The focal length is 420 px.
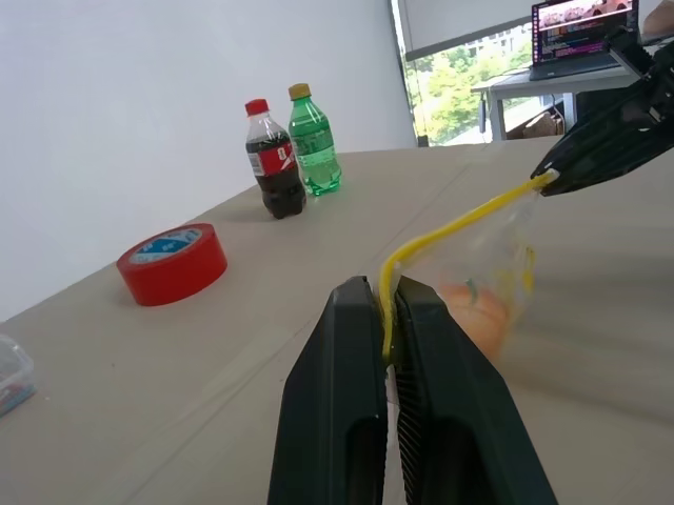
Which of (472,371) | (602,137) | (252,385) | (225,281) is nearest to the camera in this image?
(472,371)

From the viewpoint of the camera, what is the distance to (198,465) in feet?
0.761

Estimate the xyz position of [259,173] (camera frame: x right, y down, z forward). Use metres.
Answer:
(-0.104, -0.109, 0.550)

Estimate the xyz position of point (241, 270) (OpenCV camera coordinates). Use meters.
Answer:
(-0.108, 0.018, 0.467)

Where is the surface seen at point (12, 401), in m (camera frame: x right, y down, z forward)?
(-0.266, 0.120, 0.333)

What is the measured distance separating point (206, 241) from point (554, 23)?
1477mm

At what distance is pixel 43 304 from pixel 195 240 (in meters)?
0.247

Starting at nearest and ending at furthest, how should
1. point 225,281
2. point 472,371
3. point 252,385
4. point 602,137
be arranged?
point 472,371, point 602,137, point 252,385, point 225,281

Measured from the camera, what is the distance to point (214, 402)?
0.277 m

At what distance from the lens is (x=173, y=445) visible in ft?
0.824

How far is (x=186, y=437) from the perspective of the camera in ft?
0.835

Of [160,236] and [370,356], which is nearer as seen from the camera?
[370,356]

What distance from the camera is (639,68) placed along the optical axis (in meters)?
0.208

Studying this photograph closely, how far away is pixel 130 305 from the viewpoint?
464 millimetres

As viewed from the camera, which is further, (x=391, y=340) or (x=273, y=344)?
(x=273, y=344)

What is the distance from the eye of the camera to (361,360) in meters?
0.066

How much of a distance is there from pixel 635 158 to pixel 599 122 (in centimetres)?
2.6

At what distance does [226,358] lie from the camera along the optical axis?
0.319 metres

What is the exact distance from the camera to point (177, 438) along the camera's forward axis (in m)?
0.256

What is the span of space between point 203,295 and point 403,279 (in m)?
0.384

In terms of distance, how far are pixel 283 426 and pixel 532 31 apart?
1.720 m

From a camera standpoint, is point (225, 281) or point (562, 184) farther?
point (225, 281)

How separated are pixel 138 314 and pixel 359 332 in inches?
16.89
